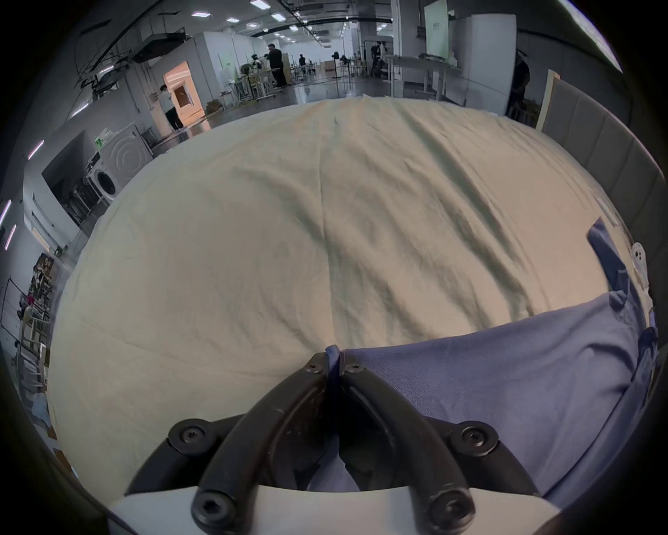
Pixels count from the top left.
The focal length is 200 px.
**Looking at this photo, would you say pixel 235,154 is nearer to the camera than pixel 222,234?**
No.

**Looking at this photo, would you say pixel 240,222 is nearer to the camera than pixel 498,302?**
No.

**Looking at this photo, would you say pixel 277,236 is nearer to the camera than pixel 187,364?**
No.

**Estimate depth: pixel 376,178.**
Approximately 19.6 cm.

